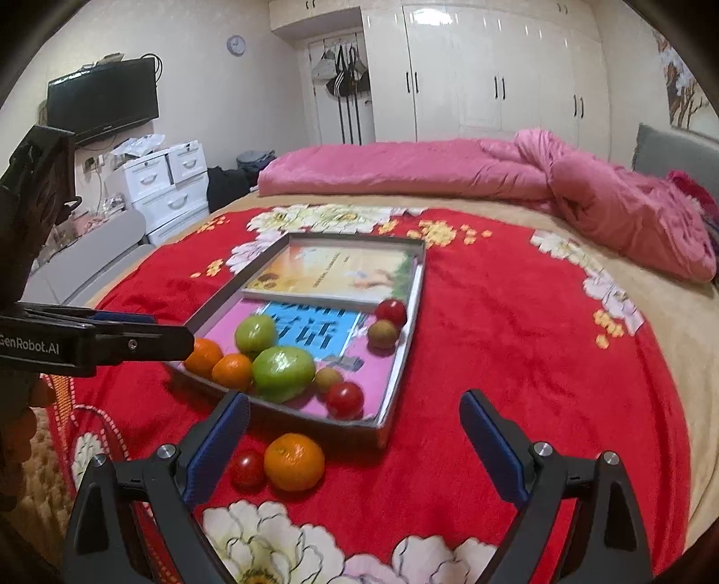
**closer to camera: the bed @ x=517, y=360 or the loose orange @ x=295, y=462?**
The loose orange

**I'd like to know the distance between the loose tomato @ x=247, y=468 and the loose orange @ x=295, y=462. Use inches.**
Around 1.5 inches

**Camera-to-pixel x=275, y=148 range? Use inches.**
Around 96.6 inches

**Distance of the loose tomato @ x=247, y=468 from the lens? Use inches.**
Around 6.2 inches

